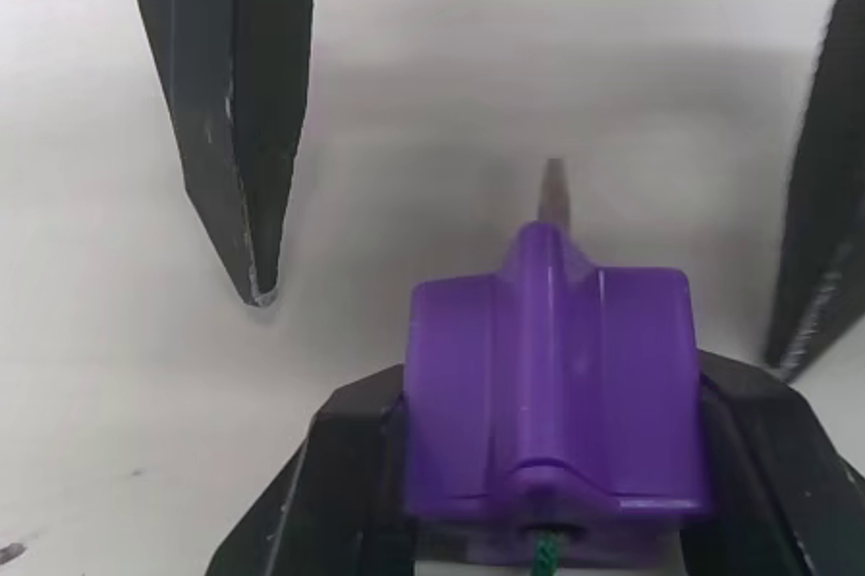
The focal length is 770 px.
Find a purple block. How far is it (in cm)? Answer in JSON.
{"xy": [553, 399], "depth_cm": 7.2}
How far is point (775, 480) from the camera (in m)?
0.065
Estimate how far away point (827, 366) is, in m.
0.103
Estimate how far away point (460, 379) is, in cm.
8.0
